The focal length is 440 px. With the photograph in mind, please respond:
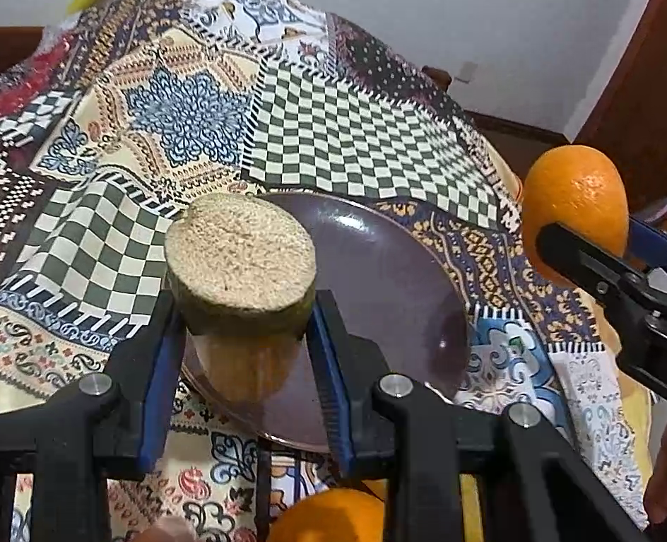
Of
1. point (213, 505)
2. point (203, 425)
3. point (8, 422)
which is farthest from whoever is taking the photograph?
point (203, 425)

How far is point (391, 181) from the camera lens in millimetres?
391

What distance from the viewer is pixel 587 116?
1.924 m

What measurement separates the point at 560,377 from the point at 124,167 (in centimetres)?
36.2

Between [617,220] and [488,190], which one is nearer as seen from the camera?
[617,220]

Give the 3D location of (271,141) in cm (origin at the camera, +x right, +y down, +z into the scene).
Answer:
(-5.6, -11.9, 38.5)

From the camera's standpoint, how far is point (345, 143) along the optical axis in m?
0.420

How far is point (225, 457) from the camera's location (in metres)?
0.194

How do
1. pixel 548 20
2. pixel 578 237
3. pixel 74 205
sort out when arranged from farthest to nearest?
pixel 548 20, pixel 74 205, pixel 578 237

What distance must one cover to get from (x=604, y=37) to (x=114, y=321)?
2.331 metres

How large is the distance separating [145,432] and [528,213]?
0.172 m

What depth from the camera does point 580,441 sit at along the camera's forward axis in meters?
0.267

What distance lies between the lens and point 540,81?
1769 mm

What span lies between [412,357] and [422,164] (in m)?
0.231

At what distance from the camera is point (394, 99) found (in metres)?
0.515

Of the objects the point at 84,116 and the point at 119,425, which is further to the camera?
the point at 84,116

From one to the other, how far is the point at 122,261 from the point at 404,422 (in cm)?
22.3

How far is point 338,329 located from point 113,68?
0.346 m

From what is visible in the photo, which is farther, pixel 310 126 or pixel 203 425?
pixel 310 126

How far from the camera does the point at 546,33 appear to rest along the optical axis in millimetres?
1540

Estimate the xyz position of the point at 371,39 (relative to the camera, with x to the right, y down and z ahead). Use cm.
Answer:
(6.6, -32.8, 56.6)

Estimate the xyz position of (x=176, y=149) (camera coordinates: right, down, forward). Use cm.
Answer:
(-12.9, -9.9, 33.1)

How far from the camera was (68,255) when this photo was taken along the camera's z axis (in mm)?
210
